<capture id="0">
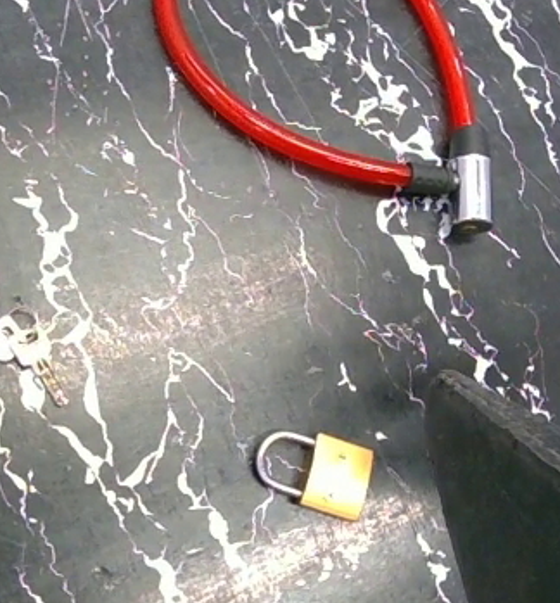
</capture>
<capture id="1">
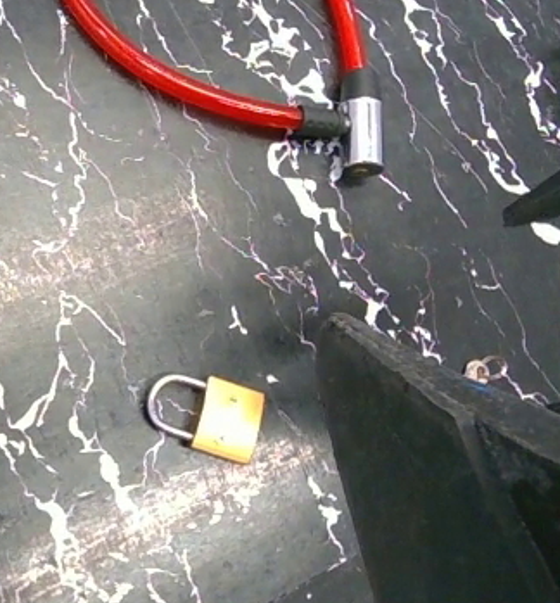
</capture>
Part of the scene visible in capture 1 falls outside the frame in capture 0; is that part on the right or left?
right
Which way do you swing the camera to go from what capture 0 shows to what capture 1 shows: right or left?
right
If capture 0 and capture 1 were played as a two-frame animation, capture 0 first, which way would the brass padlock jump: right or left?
left
